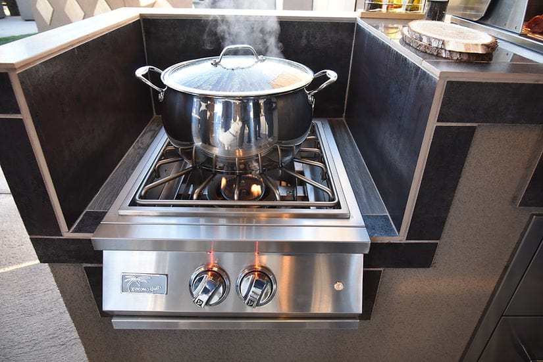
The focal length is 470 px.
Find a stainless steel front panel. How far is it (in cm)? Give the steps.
Pixel: (288, 273)
Endpoints: (104, 281), (361, 285)
Apparent size = √((361 − 104)² + (285 − 281)²) = 257 px
True size ≈ 45.6 cm
Depth = focal length × true size ÷ apparent size = 470 × 45.6 ÷ 257 = 83.4 cm
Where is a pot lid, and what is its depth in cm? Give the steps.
Pixel: (237, 75)
Endpoints: (161, 75), (312, 74)
Apparent size = √((312 − 161)² + (75 − 74)²) = 151 px
True size ≈ 28.4 cm
Depth = focal length × true size ÷ apparent size = 470 × 28.4 ÷ 151 = 88.4 cm
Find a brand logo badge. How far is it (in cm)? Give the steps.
Pixel: (144, 284)
Endpoints: (121, 283), (167, 284)
Apparent size = √((167 − 121)² + (284 − 283)²) = 46 px
True size ≈ 8.2 cm
Depth = focal length × true size ÷ apparent size = 470 × 8.2 ÷ 46 = 83.8 cm
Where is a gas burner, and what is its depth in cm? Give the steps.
Pixel: (234, 244)
Endpoints: (96, 248), (368, 236)
Apparent size = √((368 − 96)² + (248 − 236)²) = 272 px
True size ≈ 48.8 cm
Depth = focal length × true size ÷ apparent size = 470 × 48.8 ÷ 272 = 84.3 cm
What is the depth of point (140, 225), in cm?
83.1
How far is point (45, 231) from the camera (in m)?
0.845
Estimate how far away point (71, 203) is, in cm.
85.2
